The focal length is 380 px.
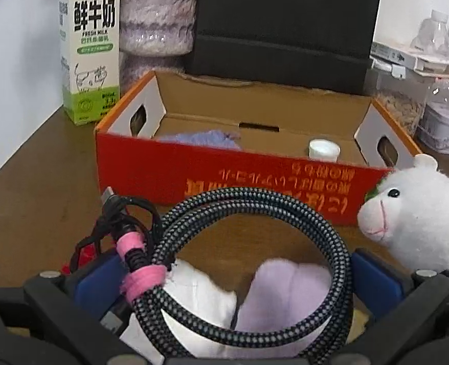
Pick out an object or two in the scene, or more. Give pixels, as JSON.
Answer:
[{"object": "coiled cable", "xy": [241, 269]}]

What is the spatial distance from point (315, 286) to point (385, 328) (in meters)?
0.17

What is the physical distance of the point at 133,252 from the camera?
139 millimetres

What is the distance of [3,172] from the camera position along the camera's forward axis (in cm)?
38.7

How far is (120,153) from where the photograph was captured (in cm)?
33.8

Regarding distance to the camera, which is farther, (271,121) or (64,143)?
(271,121)

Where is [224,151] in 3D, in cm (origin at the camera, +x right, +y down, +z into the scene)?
(0.0, -2.7, 32.9)

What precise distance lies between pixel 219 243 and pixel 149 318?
0.20 m

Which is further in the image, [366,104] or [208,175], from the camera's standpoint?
[366,104]

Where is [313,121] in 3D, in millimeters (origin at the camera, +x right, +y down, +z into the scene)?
(131, -89, 545)

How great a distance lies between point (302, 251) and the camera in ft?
1.09

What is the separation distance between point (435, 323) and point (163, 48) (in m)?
0.49

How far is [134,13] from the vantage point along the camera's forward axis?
474 mm

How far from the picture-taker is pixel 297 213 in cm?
16.1

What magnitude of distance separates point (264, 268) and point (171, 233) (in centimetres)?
11.7

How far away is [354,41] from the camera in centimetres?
49.7

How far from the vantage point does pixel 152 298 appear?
13.0cm

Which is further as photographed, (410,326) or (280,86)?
(280,86)
